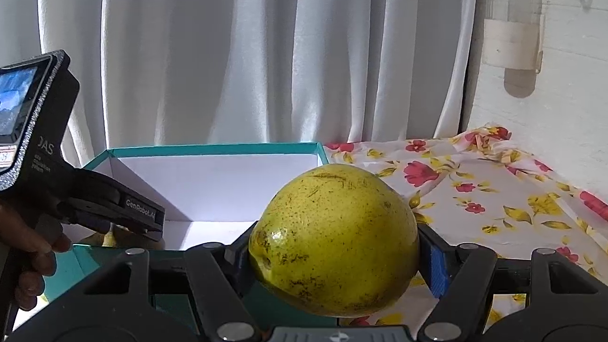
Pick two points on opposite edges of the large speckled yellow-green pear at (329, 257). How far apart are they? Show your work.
Physical size ≈ 4.7 cm
Edges: (299, 308), (378, 178)
Size in pixels = √((378 - 299)² + (308 - 178)²) = 152 px
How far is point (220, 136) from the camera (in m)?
0.619
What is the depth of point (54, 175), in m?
0.143
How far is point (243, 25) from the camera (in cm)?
55.3
